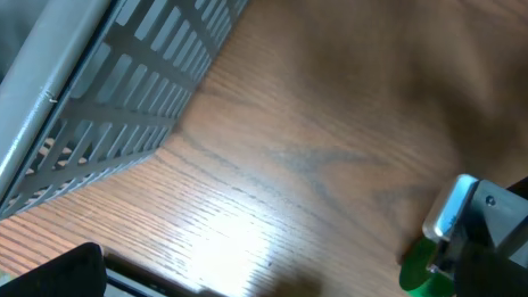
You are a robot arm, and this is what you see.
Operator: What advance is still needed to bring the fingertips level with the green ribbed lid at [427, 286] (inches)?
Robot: 5.9 in.
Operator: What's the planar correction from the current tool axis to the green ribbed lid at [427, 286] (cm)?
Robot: Right by 12.6 cm, down by 17.8 cm.
